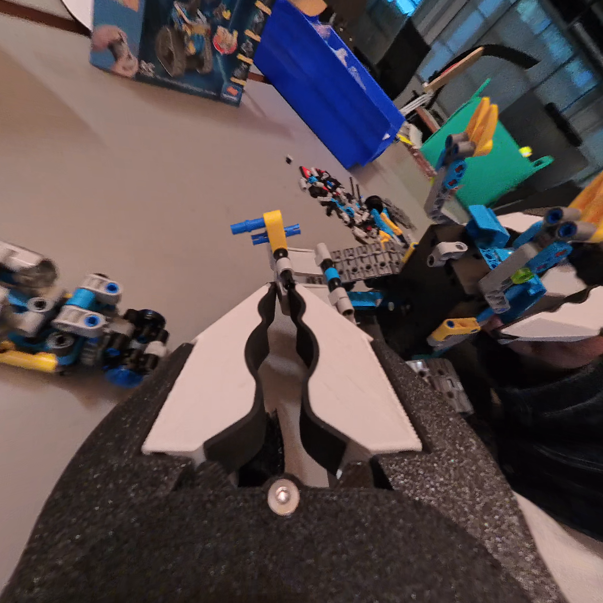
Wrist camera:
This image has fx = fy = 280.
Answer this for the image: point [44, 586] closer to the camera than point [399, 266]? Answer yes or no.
Yes
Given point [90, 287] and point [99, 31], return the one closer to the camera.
Point [90, 287]
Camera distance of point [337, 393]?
3.0 inches
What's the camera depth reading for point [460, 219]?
45.1 inches
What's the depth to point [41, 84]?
8.1 inches
